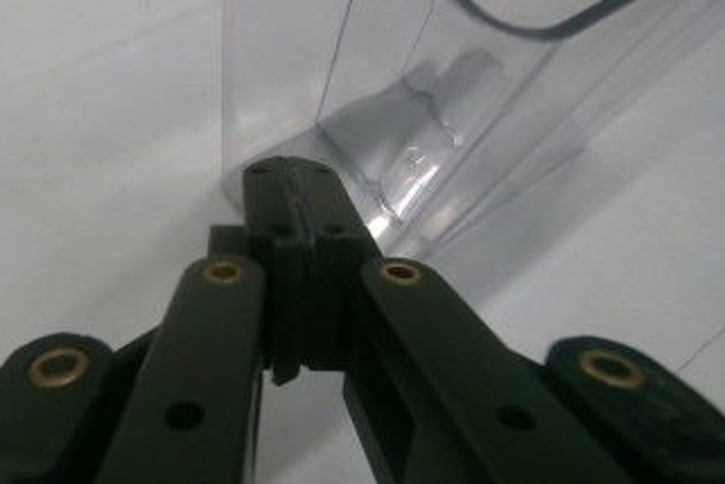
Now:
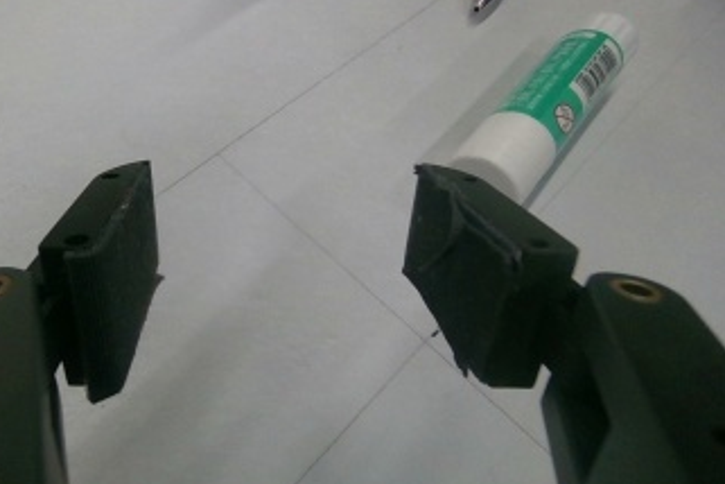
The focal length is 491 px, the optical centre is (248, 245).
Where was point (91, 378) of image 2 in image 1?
on the gripper
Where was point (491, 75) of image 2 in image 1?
out of view
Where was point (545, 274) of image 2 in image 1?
on the gripper
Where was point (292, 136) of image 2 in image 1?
hidden
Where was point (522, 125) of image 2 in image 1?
out of view
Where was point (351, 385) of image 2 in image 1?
out of view
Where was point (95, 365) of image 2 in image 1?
on the gripper
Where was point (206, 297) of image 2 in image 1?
out of view
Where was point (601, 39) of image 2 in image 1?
out of view
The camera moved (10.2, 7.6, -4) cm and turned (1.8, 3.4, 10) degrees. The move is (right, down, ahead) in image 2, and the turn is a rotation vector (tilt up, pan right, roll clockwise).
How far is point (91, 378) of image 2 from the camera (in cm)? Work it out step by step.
Match in image 1: it moves with the camera, so can't triangulate
Depth by eye ~ 8.2 cm
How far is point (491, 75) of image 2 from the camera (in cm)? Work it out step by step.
Match in image 1: out of view, so can't triangulate
Depth by eye ~ 19.6 cm
